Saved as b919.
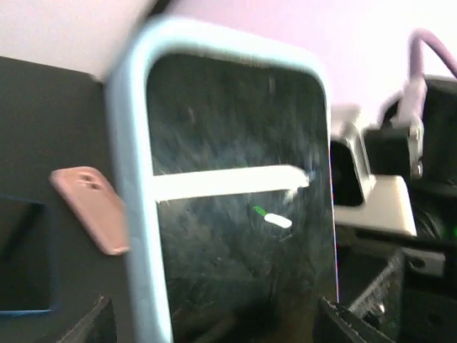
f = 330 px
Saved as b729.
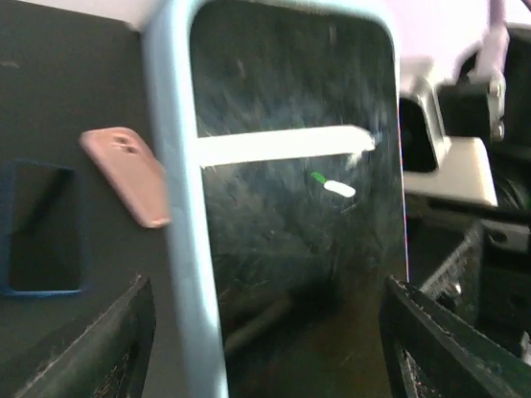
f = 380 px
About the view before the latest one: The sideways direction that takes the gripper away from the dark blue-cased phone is right.
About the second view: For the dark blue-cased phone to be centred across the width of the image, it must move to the right.
